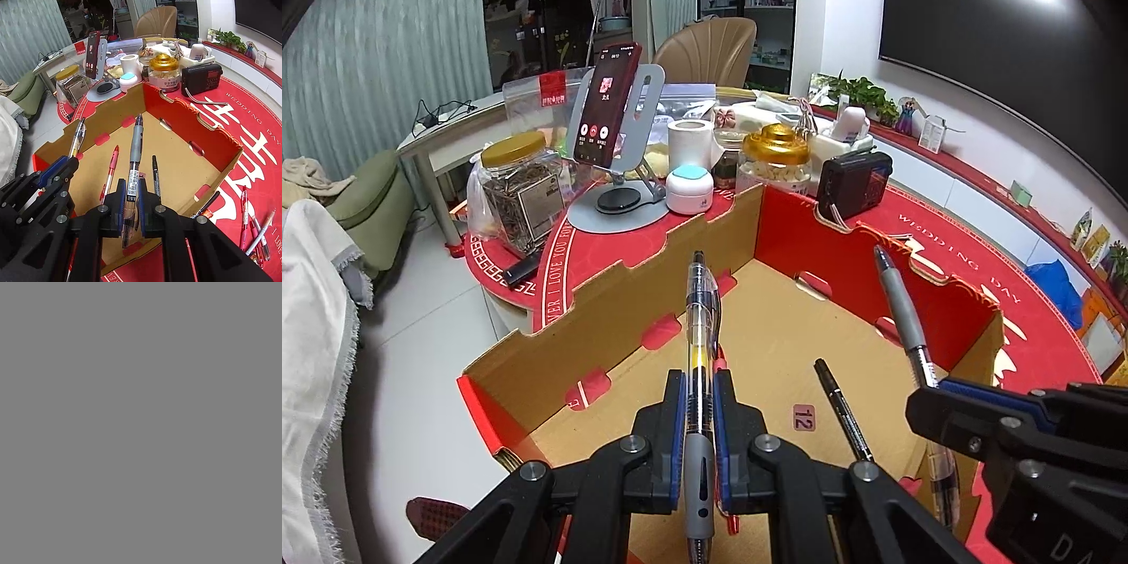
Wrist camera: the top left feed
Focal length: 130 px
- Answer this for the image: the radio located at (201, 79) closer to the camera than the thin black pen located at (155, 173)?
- no
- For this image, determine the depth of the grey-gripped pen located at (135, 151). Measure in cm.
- around 12.9 centimetres
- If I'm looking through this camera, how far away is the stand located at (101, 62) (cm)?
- around 32.3 centimetres
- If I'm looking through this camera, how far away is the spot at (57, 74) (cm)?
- around 43.4 centimetres
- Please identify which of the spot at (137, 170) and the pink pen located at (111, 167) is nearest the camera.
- the spot at (137, 170)
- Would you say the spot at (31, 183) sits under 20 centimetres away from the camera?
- yes
